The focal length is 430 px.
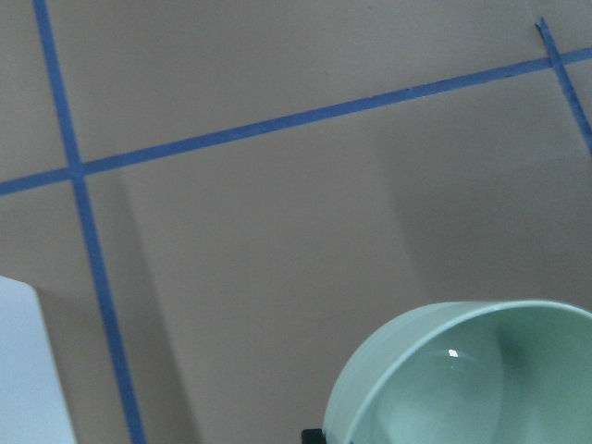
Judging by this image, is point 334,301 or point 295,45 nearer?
point 334,301

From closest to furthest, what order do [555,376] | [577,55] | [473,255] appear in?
[555,376] → [473,255] → [577,55]

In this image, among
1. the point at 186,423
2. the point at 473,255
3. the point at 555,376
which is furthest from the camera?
the point at 473,255

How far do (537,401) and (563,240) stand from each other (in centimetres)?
18.8

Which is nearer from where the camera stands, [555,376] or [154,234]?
[555,376]

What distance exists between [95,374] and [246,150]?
191mm

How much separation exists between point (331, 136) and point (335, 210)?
59 millimetres

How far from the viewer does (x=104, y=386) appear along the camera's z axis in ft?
0.963

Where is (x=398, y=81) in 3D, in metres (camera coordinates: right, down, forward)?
(0.082, -0.116, 0.348)

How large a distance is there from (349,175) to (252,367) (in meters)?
0.159

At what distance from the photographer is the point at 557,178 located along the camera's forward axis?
0.343 meters

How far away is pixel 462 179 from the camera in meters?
0.338

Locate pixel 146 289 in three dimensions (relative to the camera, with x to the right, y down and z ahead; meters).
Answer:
(-0.107, 0.046, 0.307)

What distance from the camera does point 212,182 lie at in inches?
12.73

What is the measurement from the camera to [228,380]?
299 mm

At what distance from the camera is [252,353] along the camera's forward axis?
0.997 feet

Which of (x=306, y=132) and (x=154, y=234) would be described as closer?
(x=154, y=234)

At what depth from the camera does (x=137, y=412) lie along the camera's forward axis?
292mm

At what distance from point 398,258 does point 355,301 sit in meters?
0.046

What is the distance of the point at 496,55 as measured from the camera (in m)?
0.359

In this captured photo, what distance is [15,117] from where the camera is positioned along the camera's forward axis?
0.321m

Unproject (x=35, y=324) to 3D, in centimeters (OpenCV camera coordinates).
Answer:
(-17.3, 6.6, 28.5)

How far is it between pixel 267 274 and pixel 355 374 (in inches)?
5.80
